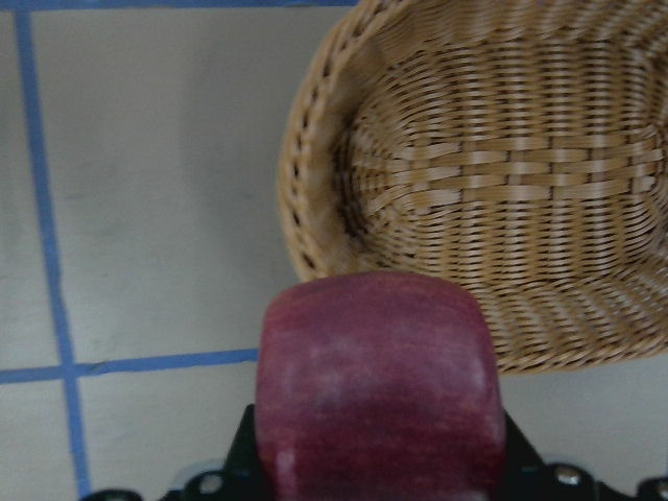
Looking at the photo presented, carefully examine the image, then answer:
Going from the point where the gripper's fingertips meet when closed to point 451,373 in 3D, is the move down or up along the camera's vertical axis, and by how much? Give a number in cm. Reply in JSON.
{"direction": "up", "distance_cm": 2.4}

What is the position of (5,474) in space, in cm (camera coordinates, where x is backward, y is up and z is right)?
(-34.2, -16.0, -23.5)

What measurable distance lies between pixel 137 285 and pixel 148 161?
84 mm

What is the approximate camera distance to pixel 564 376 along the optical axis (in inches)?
15.10

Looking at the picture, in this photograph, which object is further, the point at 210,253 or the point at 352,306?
the point at 210,253

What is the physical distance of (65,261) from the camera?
32.1 centimetres

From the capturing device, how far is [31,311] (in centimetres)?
32.4

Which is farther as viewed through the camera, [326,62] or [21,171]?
[21,171]

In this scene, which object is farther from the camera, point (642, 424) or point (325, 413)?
point (642, 424)

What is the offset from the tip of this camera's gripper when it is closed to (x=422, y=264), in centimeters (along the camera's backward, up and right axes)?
(-17.9, 4.8, 4.8)

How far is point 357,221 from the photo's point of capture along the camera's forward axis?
0.335m

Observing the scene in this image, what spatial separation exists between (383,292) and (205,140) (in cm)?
21.6

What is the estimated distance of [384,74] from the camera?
318 mm

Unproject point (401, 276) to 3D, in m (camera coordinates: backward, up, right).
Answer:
(-0.156, -0.008, 0.021)

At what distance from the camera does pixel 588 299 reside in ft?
1.143

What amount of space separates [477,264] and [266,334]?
9.25 inches

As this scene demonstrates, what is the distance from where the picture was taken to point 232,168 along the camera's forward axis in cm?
32.3

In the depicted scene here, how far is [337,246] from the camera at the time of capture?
0.312 metres

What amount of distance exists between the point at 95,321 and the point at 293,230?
165 mm

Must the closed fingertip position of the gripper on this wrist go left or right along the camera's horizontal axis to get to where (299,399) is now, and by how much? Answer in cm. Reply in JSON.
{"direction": "left", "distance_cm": 2.2}

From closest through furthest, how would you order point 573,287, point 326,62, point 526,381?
1. point 326,62
2. point 573,287
3. point 526,381

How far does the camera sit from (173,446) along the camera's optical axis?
35.4 cm

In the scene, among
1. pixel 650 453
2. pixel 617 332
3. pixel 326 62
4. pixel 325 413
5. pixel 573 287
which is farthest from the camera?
pixel 650 453

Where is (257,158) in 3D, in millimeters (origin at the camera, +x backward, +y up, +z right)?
(-324, 62, -53)

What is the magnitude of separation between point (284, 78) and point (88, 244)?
0.169 m

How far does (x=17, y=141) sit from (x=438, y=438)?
12.24 inches

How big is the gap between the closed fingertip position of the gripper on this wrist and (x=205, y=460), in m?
0.247
